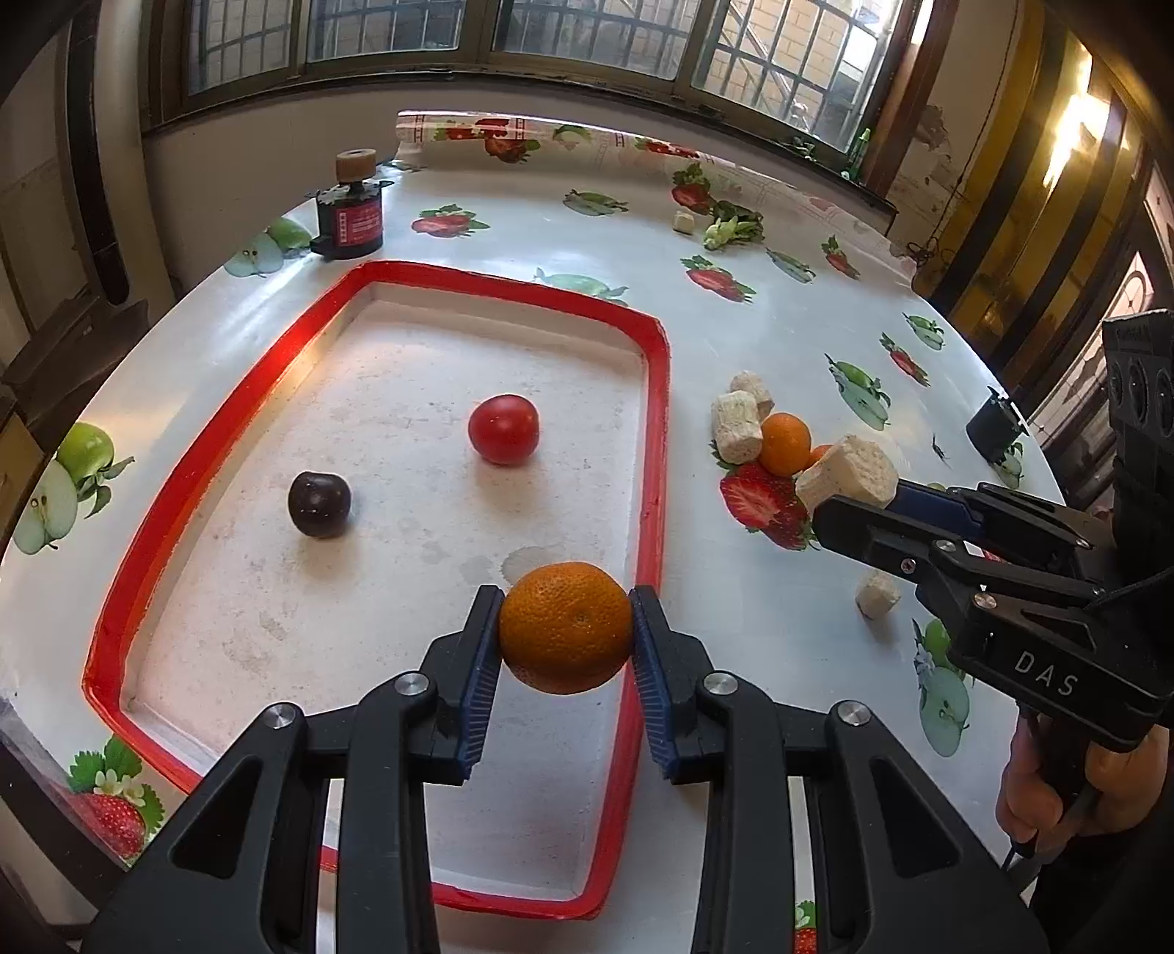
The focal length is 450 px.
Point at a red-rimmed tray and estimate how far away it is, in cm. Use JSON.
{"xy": [654, 440], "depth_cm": 21.6}
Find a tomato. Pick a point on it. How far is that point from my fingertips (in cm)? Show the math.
Where the fingertips would meet: at (562, 599), depth ≈ 13.1 cm
Tomato: at (503, 429), depth ≈ 19.5 cm
Ahead = object depth - fingertip depth = 19.5 - 13.1 = 6.4 cm
Right of the fingertips ≈ -2.6 cm
Down from the fingertips ≈ -5.7 cm
Straight-line distance = √(ahead² + right² + down²) = √(6.4² + (-2.6)² + (-5.7)²) = 9.0 cm
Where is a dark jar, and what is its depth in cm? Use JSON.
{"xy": [351, 216], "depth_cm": 28.8}
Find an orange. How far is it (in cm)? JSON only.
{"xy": [566, 628], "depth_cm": 10.1}
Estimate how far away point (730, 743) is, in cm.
6.3
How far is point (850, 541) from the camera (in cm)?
12.7
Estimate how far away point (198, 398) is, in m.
0.203
